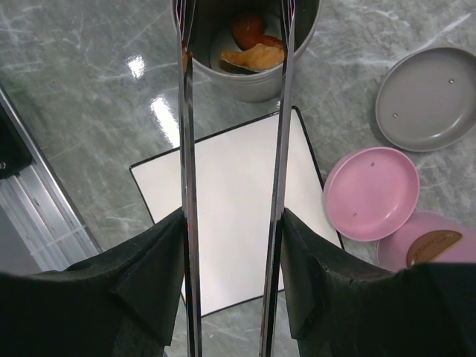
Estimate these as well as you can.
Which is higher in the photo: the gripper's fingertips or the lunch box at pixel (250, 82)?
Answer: the lunch box at pixel (250, 82)
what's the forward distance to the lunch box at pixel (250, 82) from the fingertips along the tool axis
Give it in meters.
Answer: 0.113m
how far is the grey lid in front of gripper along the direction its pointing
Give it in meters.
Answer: 0.204m
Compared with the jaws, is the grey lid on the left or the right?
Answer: right
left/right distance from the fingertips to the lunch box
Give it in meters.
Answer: 0.009m to the right
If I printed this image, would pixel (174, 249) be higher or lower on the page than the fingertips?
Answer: lower
